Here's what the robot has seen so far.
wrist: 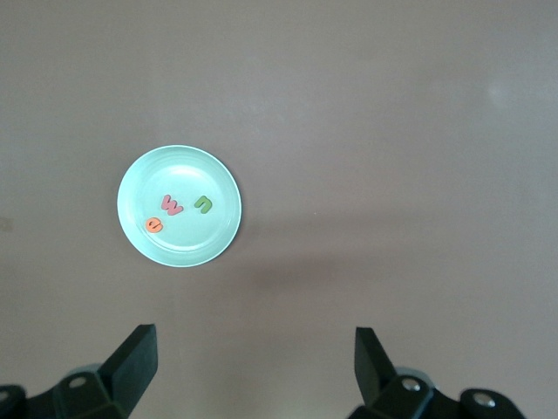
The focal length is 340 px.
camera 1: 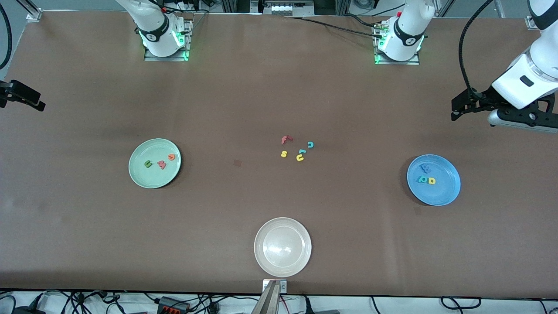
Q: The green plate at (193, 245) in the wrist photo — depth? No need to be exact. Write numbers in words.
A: twenty-three inches
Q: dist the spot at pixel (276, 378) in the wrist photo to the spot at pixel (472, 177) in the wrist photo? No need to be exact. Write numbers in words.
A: nineteen inches
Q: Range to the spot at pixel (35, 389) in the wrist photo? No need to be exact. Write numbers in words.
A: twenty-four inches
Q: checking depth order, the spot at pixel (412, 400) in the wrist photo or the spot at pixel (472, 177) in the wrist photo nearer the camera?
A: the spot at pixel (412, 400) in the wrist photo
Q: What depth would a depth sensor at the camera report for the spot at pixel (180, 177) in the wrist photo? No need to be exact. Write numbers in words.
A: twenty-two inches
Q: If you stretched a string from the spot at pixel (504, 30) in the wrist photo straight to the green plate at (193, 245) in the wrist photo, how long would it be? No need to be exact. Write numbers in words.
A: twenty-four inches
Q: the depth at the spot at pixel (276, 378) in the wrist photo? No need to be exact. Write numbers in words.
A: twenty-four inches
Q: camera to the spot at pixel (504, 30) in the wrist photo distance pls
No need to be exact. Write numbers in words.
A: twenty-one inches
